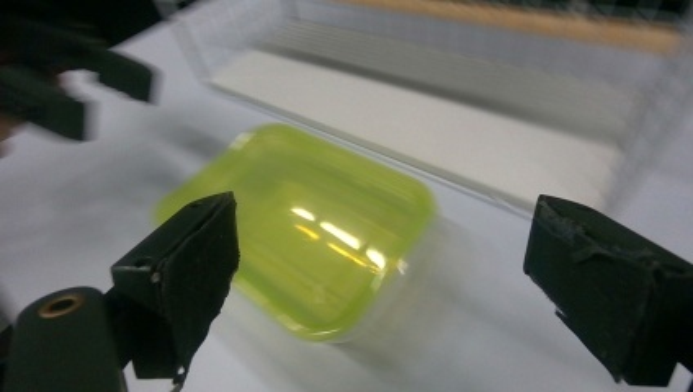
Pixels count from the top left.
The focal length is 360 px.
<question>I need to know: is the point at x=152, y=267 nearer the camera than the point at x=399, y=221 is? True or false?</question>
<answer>True.</answer>
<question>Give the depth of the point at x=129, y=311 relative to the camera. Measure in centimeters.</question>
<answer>About 6.4 centimetres.</answer>
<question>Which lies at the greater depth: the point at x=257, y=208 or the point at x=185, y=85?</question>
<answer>The point at x=185, y=85 is deeper.</answer>
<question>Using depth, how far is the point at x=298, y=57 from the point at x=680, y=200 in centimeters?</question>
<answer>About 35.4 centimetres, straight-line.</answer>
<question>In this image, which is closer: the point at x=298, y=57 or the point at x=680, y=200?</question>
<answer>The point at x=680, y=200 is nearer.</answer>
